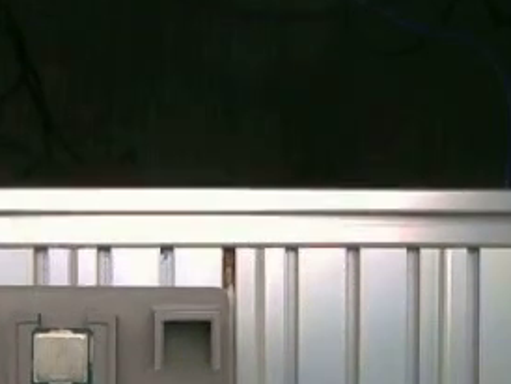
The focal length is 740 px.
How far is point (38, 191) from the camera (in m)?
0.47
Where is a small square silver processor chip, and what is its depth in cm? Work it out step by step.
Pixel: (60, 349)
Opposite edges: (32, 358), (90, 358)
Span in the image = 90 - 32 = 58 px
True span ~ 3.5 cm
Distance from the camera = focal length * true span / span in the image = 740 * 3.5 / 58 = 44.7 cm
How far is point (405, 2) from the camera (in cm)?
132.0
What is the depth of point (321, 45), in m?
1.32
